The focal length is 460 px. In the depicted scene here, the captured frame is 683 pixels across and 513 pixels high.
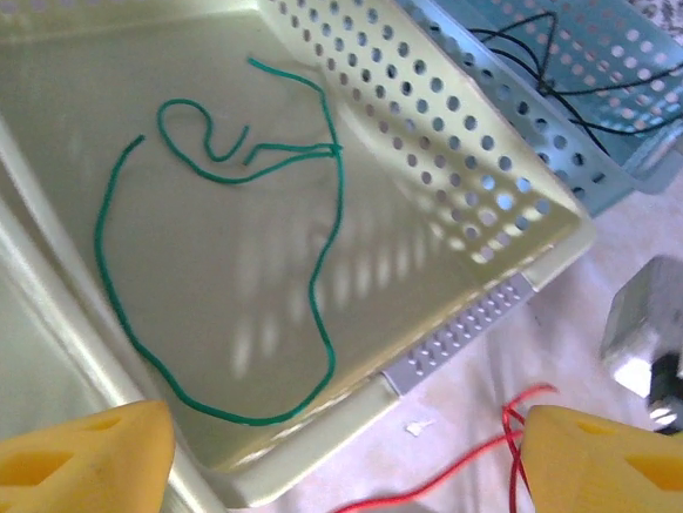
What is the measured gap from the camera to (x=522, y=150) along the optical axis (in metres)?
0.232

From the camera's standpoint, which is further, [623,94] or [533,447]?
[623,94]

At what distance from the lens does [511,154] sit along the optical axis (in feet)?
0.779

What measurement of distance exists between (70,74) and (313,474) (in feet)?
0.836

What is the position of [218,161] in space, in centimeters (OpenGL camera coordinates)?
(-7.0, 5.5, -26.6)

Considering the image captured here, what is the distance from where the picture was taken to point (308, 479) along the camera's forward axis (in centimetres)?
20.2

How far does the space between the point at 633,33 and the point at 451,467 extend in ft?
1.248

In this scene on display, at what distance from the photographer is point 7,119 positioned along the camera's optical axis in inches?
9.34

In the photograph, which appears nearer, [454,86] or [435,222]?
[454,86]

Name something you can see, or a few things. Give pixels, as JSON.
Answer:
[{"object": "loose green cable", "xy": [317, 267]}]

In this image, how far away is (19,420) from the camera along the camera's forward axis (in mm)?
177

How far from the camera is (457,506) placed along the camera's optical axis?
21.6 centimetres

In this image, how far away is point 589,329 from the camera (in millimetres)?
298

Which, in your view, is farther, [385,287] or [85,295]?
[385,287]

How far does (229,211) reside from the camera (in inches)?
9.96

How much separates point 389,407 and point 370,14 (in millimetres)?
234

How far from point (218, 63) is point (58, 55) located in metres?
0.093

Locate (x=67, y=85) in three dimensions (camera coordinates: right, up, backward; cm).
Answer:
(-15.5, 9.7, -26.0)
